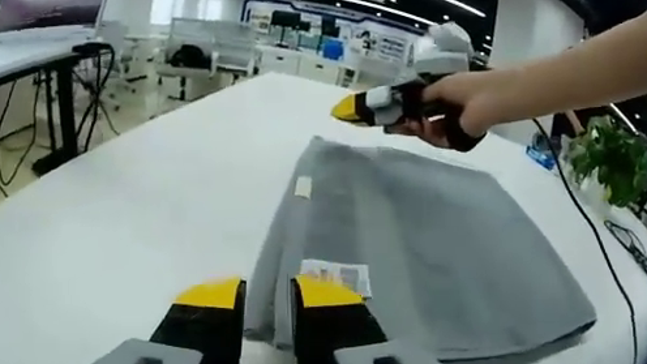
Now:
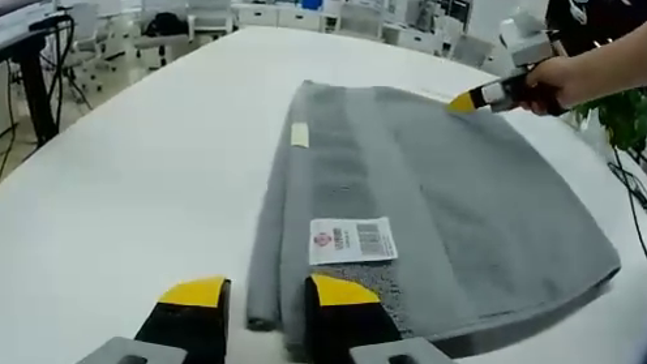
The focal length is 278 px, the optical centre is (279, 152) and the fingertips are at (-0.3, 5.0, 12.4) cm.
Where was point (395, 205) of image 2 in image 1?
[377, 254]
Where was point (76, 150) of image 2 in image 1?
[102, 171]
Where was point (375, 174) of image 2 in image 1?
[364, 226]
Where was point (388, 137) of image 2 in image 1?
[382, 193]
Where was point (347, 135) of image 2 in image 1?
[345, 189]
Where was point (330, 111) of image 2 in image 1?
[334, 167]
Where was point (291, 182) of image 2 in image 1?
[290, 226]
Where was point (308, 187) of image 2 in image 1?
[304, 232]
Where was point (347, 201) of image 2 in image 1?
[336, 248]
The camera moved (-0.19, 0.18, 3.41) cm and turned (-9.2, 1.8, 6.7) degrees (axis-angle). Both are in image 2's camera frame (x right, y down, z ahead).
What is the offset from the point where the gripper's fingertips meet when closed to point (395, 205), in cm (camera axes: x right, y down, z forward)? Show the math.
Same point in image 1: (377, 254)
Lens distortion: too large to triangulate
Depth ≈ 17.5 cm
Right of the camera ≈ 7.9 cm
Down from the camera ≈ 3.6 cm
From the fingertips = (right, down, depth) − fingertips = (7.9, 3.6, 17.5) − (-0.3, 5.0, 12.4) = (8.2, -1.4, 5.1) cm
Would the fingertips close on that exact spot? no
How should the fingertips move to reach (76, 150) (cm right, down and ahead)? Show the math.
Same point in image 1: (102, 171)
Lens distortion: too large to triangulate
Depth ≈ 20.9 cm
Right of the camera ≈ -19.1 cm
Down from the camera ≈ -0.2 cm
From the fingertips = (right, down, depth) − fingertips = (-19.1, -0.2, 20.9) − (-0.3, 5.0, 12.4) = (-18.8, -5.2, 8.5) cm
Would the fingertips close on that exact spot? no
